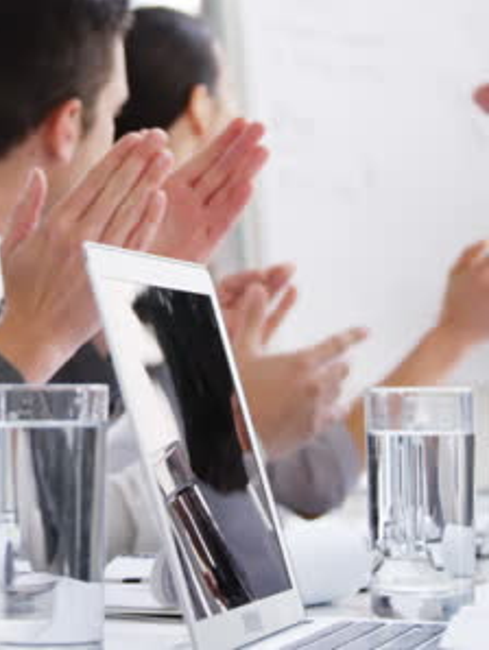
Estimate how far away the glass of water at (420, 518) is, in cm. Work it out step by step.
Edges: (420, 388), (422, 620)
True size ≈ 14.2 cm
Size in the image = √((422 − 420)² + (620 − 388)²) = 232 px
Focal length ≈ 3670 px
Depth = focal length × true size ÷ size in the image = 3670 × 14.2 ÷ 232 = 224.6 cm
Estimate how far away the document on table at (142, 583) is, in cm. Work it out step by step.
Edges: (104, 589), (174, 589)
True size ≈ 4.5 cm
Size in the image = 174 − 104 = 70 px
Depth = focal length × true size ÷ size in the image = 3670 × 4.5 ÷ 70 = 235.9 cm
